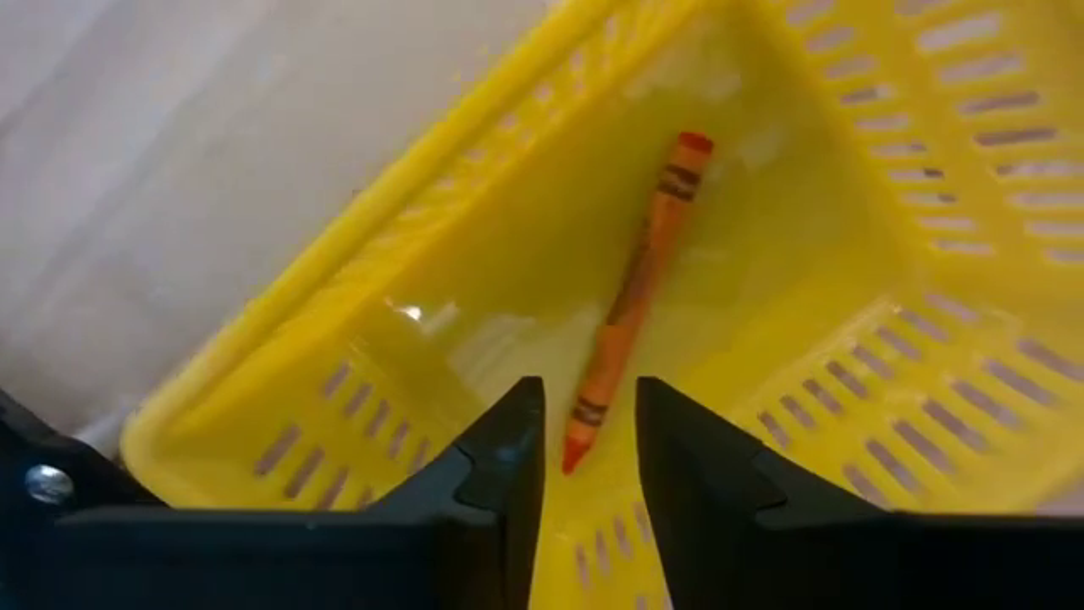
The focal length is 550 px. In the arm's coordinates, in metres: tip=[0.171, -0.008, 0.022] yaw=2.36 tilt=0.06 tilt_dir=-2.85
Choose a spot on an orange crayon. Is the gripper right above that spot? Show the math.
Orange crayon: at (680, 180)
Spot straight below the gripper: (580, 342)
Offset right in the picture ≈ 0.022 m
Offset up in the picture ≈ 0.042 m
Picture right, in the arm's axes = (cos(yaw), sin(yaw)) = (cos(2.36), sin(2.36)) = (-0.710, 0.704)
Picture up, in the arm's axes = (-sin(yaw), cos(yaw)) = (-0.704, -0.710)
Move = offset right · picture right + offset up · picture up = 0.022 · (-0.710, 0.704) + 0.042 · (-0.704, -0.710) = (-0.045, -0.014) m
Target = tip + move = (0.171, -0.008) + (-0.045, -0.014) = (0.126, -0.022) m
Length of the move = √((-0.045)² + (-0.014)²) = 0.047 m
Lined up (within 0.02 m)? 0.047 ≥ 0.02, so no
